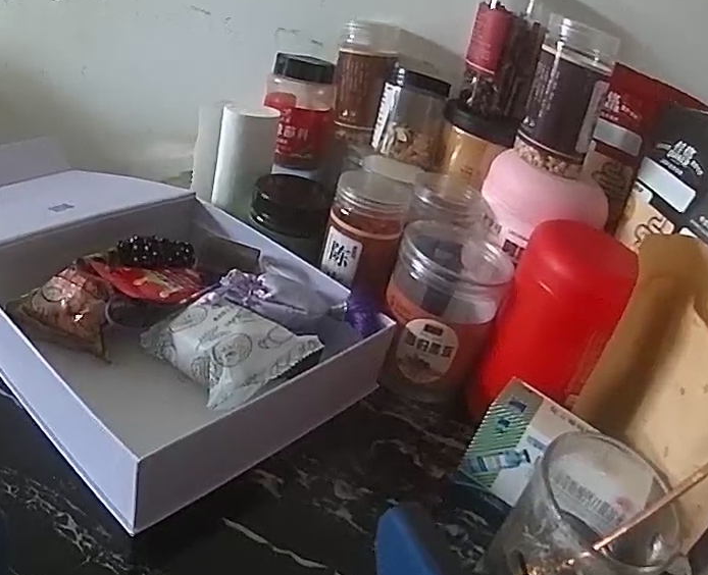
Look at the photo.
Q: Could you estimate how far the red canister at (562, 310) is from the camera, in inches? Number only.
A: 15.6
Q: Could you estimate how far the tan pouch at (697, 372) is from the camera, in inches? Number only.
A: 13.8
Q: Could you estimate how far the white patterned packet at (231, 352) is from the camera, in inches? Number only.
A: 15.4
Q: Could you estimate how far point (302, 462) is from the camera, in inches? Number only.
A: 15.5
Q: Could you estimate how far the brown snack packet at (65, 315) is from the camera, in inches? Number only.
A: 15.6
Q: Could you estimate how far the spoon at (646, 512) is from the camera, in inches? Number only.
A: 11.2
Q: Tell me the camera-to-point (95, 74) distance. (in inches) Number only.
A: 28.4
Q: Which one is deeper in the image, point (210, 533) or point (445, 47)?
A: point (445, 47)
